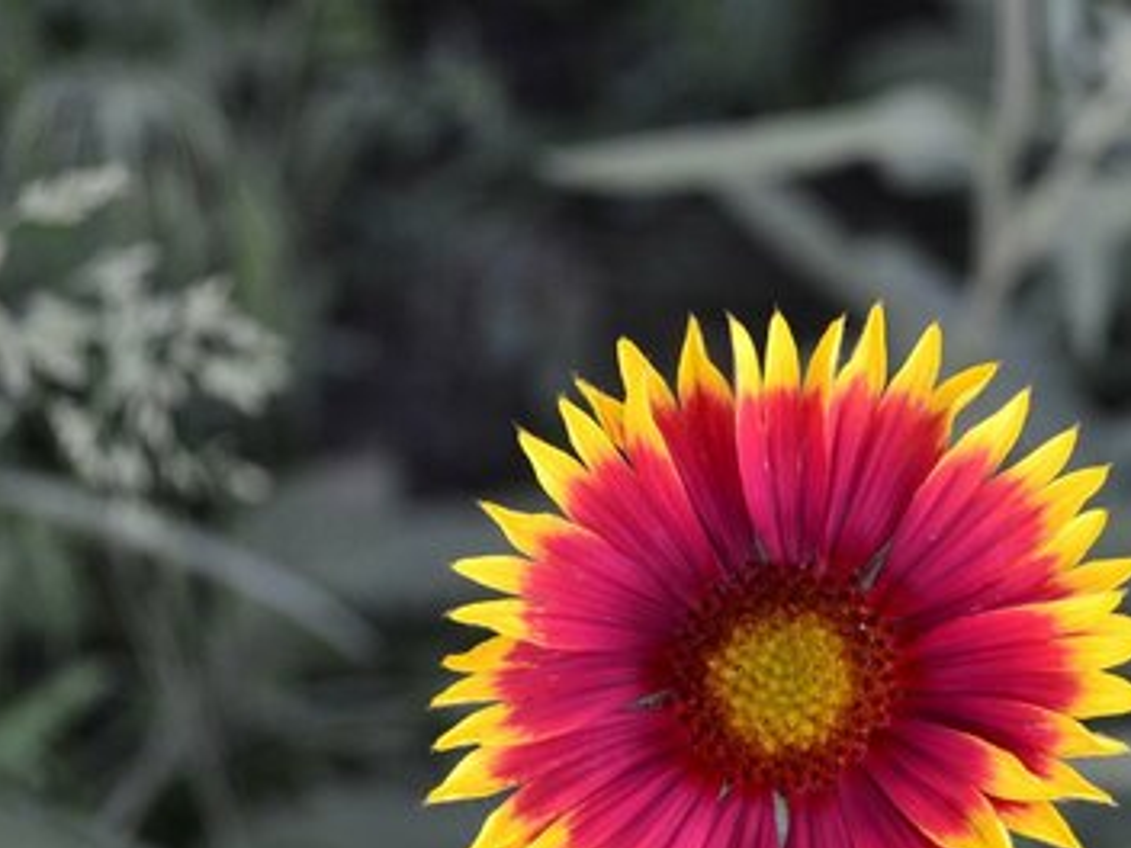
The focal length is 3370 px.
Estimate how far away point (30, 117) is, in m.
0.391
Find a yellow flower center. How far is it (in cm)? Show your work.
Position in the image: (782, 679)
Edges: (682, 727), (891, 624)
Size in pixels = √((891 − 682)² + (727 − 624)²) = 233 px
Real size ≈ 2.2 cm
Distance from the camera = focal length × real size ÷ size in pixels = 3370 × 2.2 ÷ 233 = 31.8 cm
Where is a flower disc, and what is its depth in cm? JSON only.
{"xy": [785, 669], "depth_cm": 32.1}
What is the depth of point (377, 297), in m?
0.493
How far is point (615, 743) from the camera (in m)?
0.313
